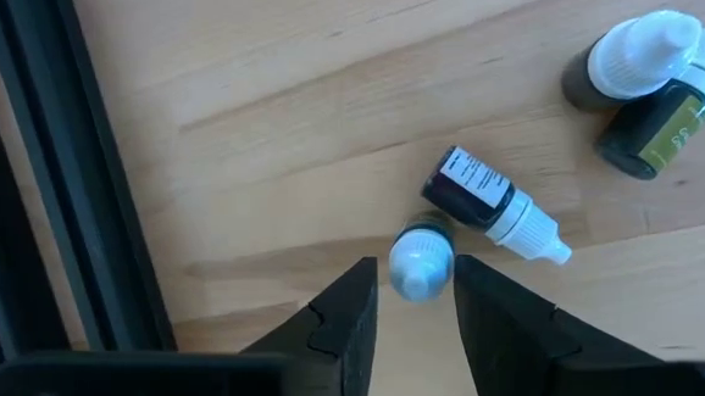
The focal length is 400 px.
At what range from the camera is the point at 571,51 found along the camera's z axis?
118 mm

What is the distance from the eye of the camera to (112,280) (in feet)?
0.478

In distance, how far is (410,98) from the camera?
13.1 cm

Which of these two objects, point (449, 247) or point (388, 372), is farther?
point (388, 372)

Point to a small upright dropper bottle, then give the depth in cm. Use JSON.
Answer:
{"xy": [422, 260], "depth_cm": 9.6}

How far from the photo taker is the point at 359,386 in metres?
0.073

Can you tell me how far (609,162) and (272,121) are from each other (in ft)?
0.368

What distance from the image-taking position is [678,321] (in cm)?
12.0

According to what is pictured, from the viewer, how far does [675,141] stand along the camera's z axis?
0.101 m

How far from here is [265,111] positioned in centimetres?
14.4

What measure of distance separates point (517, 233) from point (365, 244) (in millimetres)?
52

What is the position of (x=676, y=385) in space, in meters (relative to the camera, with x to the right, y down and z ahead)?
(0.030, 0.017, 0.035)

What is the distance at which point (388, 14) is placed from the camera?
130 millimetres

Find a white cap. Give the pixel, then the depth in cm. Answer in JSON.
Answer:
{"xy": [529, 230], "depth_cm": 11.2}

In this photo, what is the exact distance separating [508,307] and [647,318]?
0.281 feet

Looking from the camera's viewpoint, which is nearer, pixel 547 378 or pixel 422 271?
pixel 547 378

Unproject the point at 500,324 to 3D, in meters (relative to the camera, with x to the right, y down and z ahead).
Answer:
(0.028, 0.024, 0.072)

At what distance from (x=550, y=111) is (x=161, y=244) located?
152 mm

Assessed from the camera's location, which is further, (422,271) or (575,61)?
(575,61)
